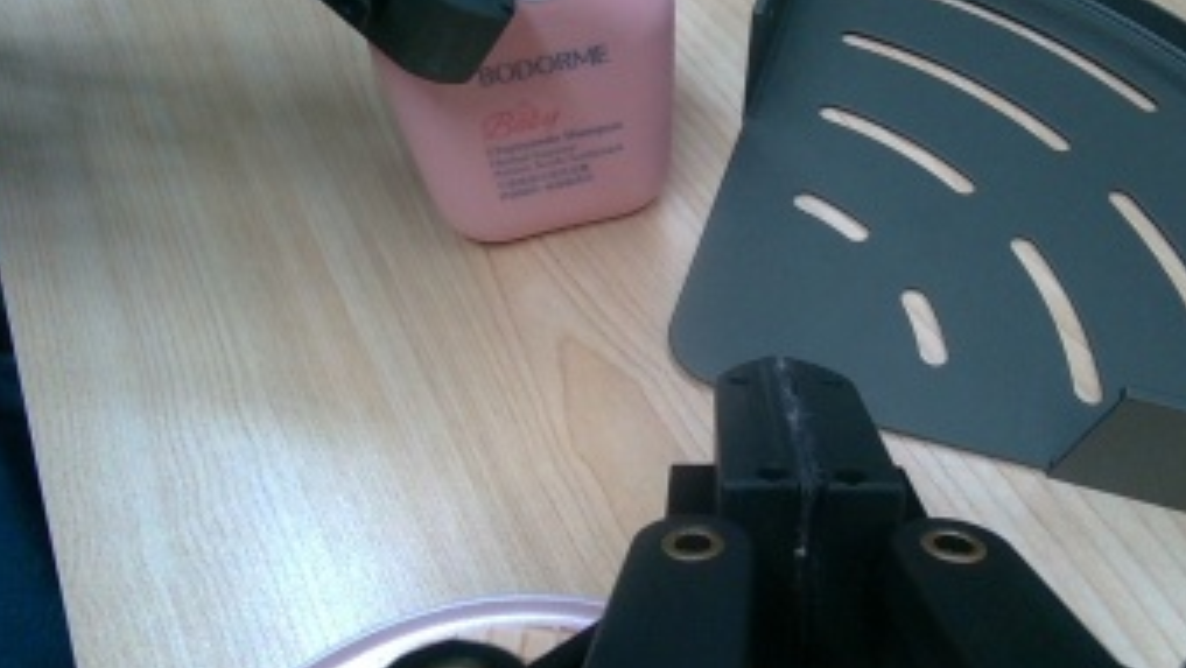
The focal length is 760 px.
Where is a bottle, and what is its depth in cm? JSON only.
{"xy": [540, 138], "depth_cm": 18.8}
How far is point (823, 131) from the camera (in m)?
0.245
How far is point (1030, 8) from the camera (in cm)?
28.2
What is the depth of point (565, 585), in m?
0.172
